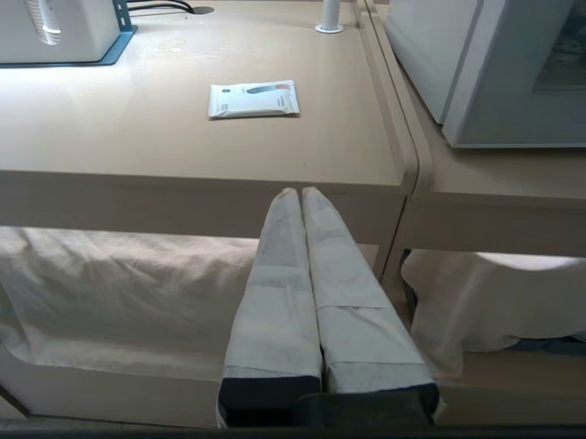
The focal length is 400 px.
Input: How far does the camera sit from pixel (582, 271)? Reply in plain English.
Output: About 718 millimetres from the camera.
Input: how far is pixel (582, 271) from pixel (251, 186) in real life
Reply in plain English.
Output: That's roughly 624 millimetres.
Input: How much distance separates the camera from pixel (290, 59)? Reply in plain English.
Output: It's 686 millimetres away.
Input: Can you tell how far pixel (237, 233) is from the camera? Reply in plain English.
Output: I'd estimate 497 millimetres.
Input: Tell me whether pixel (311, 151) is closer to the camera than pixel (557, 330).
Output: Yes.
